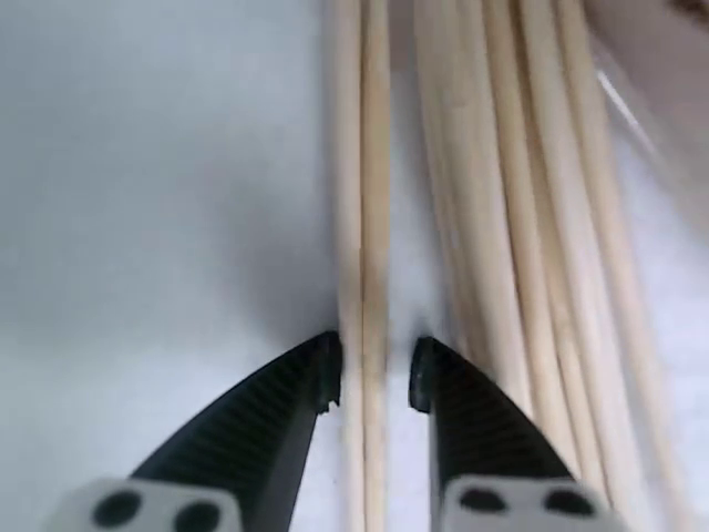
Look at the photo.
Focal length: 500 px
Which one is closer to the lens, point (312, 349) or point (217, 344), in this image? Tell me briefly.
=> In the depth comparison of point (312, 349) and point (217, 344), the closer one is point (312, 349).
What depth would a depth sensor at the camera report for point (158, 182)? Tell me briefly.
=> The z-distance from the camera to point (158, 182) is 0.140 m.
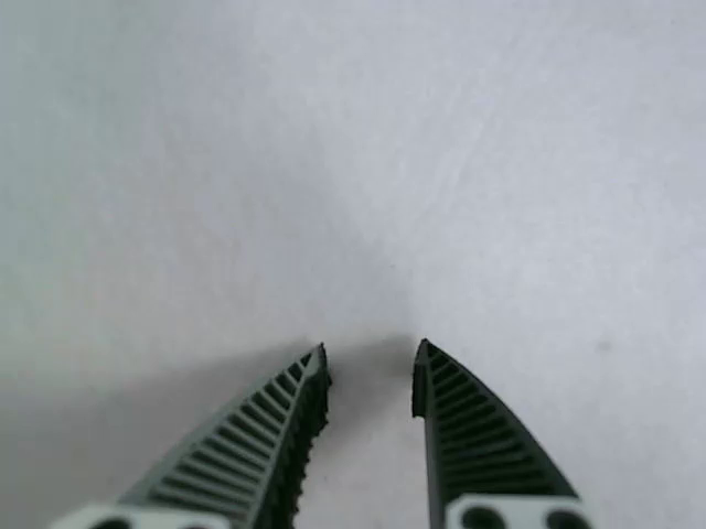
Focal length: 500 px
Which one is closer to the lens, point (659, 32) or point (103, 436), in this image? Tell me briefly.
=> In the depth comparison of point (659, 32) and point (103, 436), the closer one is point (103, 436).
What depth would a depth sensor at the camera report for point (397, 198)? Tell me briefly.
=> The z-distance from the camera to point (397, 198) is 0.141 m.
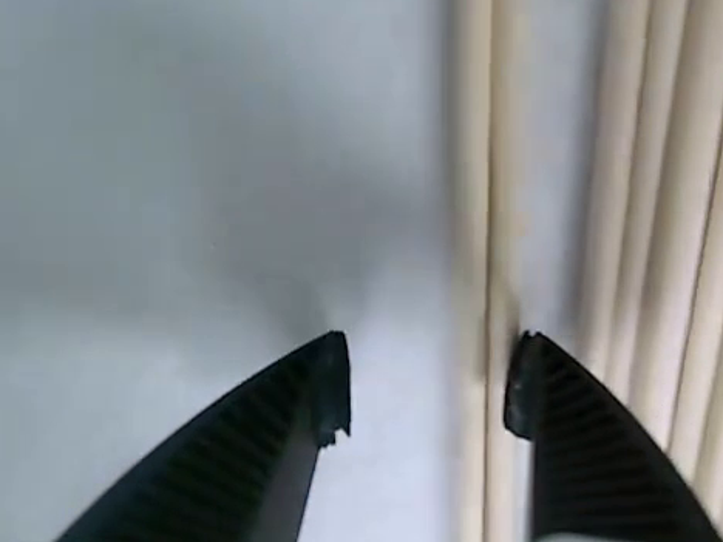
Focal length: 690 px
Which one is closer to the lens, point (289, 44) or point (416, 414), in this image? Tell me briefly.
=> In the depth comparison of point (289, 44) and point (416, 414), the closer one is point (289, 44).
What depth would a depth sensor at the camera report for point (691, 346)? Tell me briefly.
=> The z-distance from the camera to point (691, 346) is 0.159 m.
